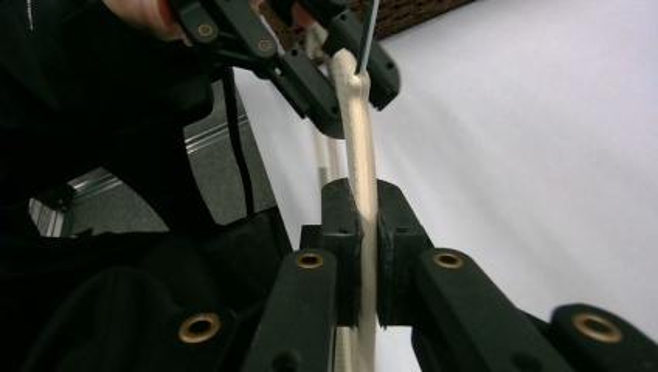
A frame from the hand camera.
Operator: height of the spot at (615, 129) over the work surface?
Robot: Its height is 0 millimeters.
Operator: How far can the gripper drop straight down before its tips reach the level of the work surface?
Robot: The drop is 100 millimeters.
